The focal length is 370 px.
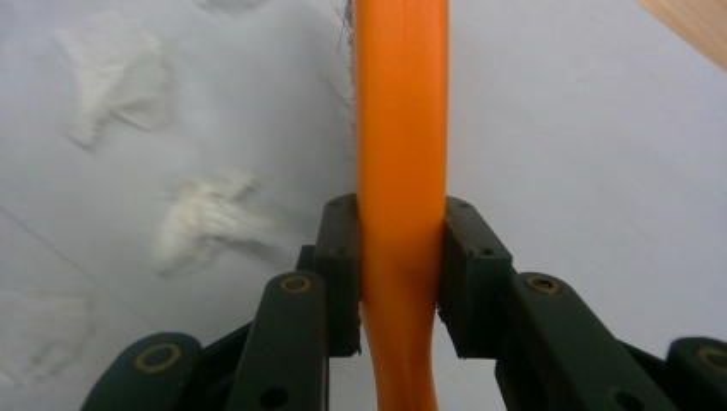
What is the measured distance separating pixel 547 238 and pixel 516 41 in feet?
0.355

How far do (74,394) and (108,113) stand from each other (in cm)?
10.9

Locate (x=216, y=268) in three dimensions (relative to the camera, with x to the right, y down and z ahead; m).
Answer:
(-0.060, 0.026, 0.153)

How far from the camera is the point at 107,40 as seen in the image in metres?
0.161

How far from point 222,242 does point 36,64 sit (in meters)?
0.108

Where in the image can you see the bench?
(582,129)

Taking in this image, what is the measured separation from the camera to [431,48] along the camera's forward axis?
3.25 inches

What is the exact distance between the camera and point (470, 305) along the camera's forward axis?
7.7 centimetres

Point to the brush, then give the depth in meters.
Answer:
(400, 161), 0.087 meters

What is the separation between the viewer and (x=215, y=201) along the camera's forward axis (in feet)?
0.492

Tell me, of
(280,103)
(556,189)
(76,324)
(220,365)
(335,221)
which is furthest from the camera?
(556,189)

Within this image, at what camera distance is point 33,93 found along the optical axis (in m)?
0.152

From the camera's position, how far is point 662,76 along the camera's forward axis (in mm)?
219

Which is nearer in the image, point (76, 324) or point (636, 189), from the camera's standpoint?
point (76, 324)

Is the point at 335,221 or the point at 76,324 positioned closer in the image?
the point at 335,221

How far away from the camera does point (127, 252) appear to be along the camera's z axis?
0.148 metres

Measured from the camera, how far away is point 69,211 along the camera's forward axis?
0.147 metres

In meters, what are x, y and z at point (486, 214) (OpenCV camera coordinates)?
(0.060, 0.005, 0.181)

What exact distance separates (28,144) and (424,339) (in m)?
0.169
